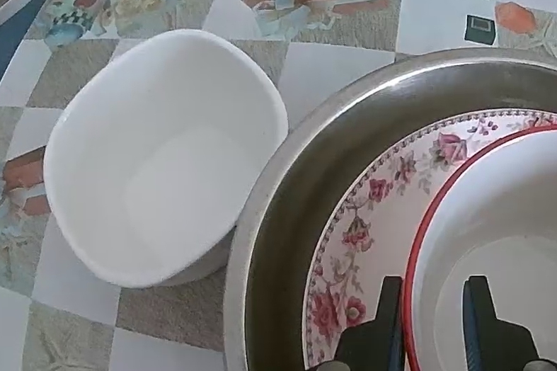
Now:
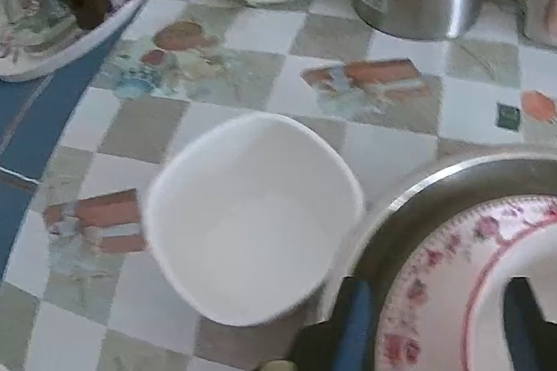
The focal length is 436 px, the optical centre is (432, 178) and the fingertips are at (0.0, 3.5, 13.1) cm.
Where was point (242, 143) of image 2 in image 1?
[155, 66]
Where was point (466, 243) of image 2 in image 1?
[422, 170]
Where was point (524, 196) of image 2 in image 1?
[498, 110]
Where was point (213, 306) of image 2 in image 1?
[108, 262]
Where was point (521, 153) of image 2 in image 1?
[490, 58]
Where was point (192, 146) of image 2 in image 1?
[97, 75]
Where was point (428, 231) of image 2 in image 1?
[372, 157]
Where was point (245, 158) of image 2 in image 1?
[158, 85]
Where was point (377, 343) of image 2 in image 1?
[305, 306]
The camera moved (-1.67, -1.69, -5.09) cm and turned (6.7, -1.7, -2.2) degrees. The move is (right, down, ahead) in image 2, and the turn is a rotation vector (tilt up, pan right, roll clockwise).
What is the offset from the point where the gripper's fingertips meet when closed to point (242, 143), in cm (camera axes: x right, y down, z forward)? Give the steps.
In image 1: (155, 66)
Lens distortion: too large to triangulate
Depth by eye ≈ 23.7 cm
Right of the camera ≈ -11.1 cm
Down from the camera ≈ -2.0 cm
Offset = (right, down, depth) - fingertips = (-11.1, -2.0, 23.7) - (0.0, 3.5, 13.1) = (-11.1, -5.5, 10.6) cm
Between the fingers? no
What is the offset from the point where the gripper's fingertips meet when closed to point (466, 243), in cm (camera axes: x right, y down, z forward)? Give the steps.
In image 1: (422, 170)
Lens distortion: small
Corrected for the turn = (422, 170) rotated by (-6.7, 1.7, 2.2) degrees = (434, 221)
Parallax in x = 434 - 466 = -32 px
Pixels from centre = 434 - 432 = 2 px
Depth = (focal length × move right - pixels from centre × move ahead) / parallax = (436 × (-1.67) - 2 × (-5.09)) / (-32) = (-728.12 - (-10.18)) / (-32) = -717.94 / (-32) = 22.4 cm
Right of the camera = (x - centre x) × depth / focal length = (466 - 432) × 22.4 / 436 = 1.7 cm
Down from the camera = (y - centre y) × depth / focal length = (243 - 178) × 22.4 / 436 = 3.3 cm
Offset = (right, down, depth) - fingertips = (1.7, 3.3, 22.4) - (0.0, 3.5, 13.1) = (1.7, -0.2, 9.3) cm
Between the fingers? no
